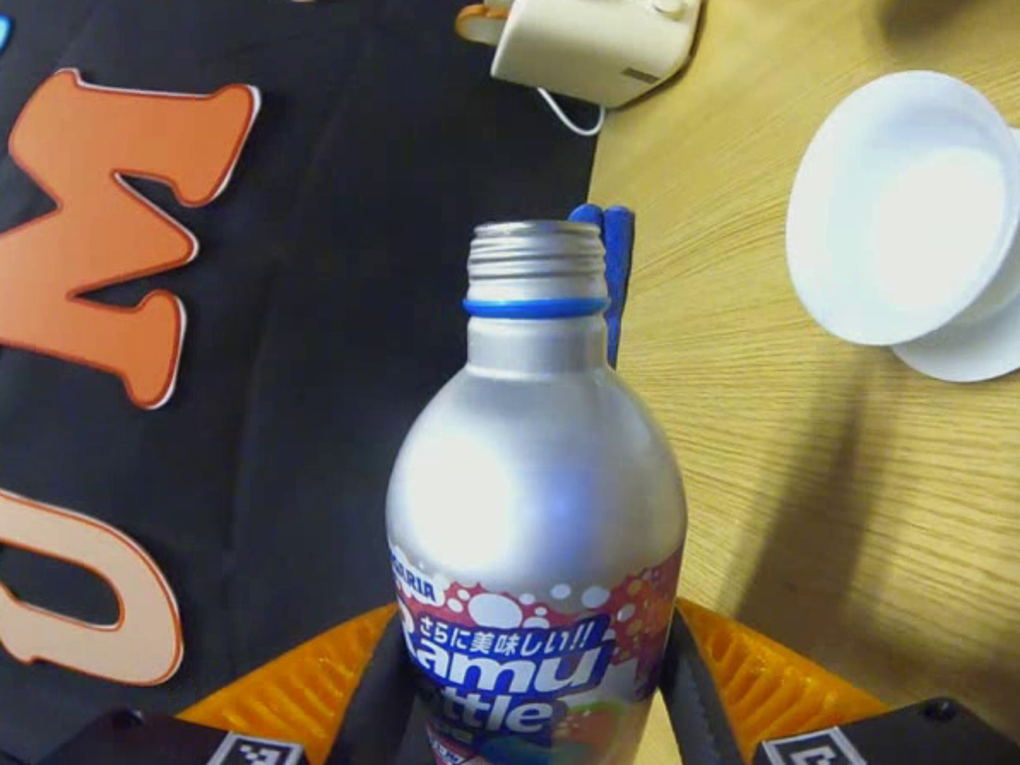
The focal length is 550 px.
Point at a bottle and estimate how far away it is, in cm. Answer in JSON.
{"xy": [534, 490], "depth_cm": 8.8}
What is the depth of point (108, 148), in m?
0.356
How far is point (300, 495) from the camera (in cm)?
41.9
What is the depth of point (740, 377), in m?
0.248
